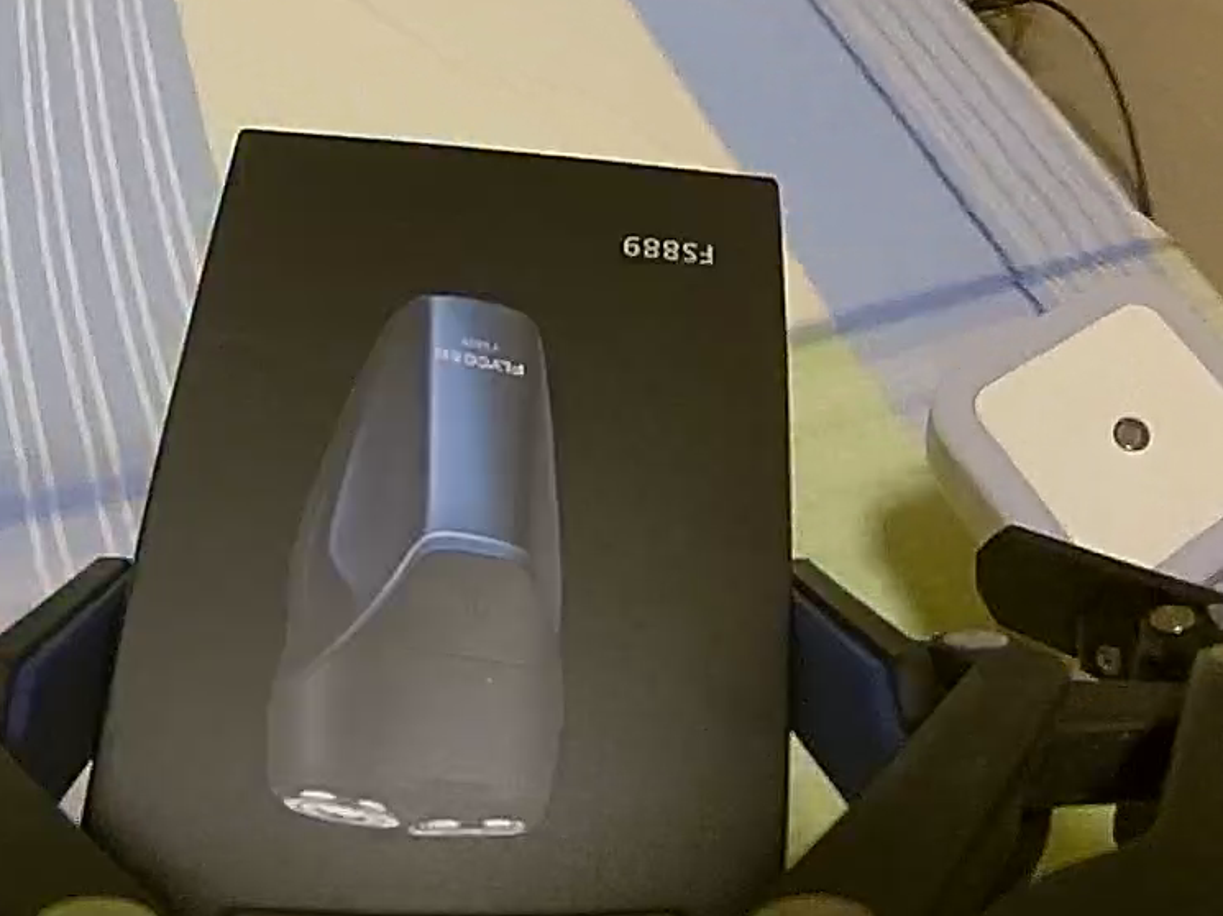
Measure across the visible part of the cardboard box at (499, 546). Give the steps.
Real span ≈ 7.3 cm
Edge pixels: (145, 518), (788, 570)
Span in the image = √((788 − 145)² + (570 − 518)²) = 645 px
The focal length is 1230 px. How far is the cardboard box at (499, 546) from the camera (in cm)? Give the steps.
Distance from the camera = focal length × real span / span in the image = 1230 × 7.3 / 645 = 13.9 cm
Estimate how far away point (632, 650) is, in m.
0.128
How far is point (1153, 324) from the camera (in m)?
0.215
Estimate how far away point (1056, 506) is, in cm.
19.5
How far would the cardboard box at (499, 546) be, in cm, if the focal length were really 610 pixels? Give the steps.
Distance from the camera = focal length × real span / span in the image = 610 × 7.3 / 645 = 6.9 cm
